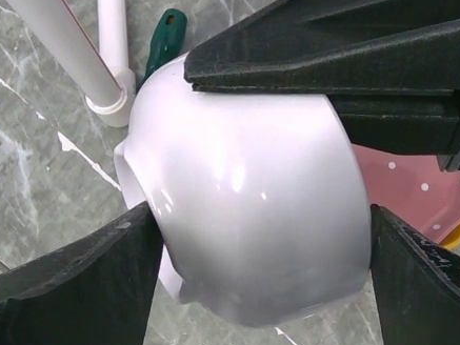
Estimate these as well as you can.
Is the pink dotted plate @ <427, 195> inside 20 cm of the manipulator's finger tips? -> no
